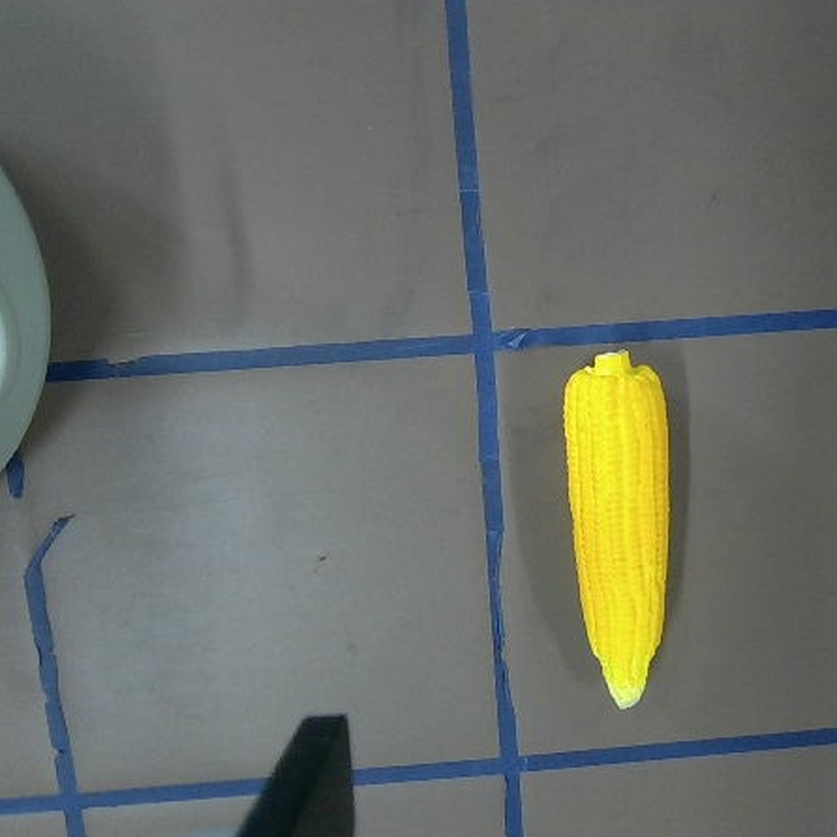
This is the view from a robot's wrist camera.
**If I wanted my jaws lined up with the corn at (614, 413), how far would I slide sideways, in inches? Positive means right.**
0.7

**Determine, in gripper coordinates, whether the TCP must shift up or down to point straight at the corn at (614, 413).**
up

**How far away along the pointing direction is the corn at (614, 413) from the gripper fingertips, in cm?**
26.9

